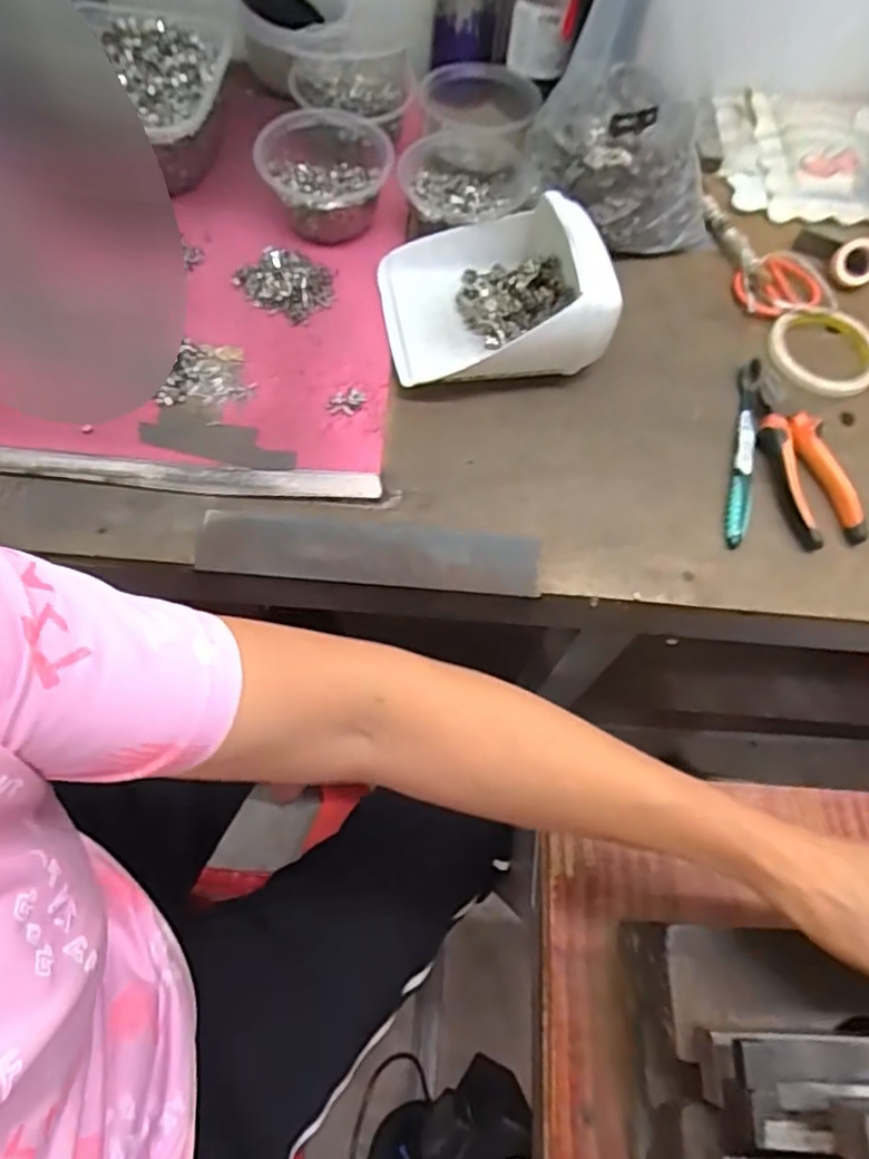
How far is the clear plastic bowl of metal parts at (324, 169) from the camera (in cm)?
61.1
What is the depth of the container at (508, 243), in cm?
57.1
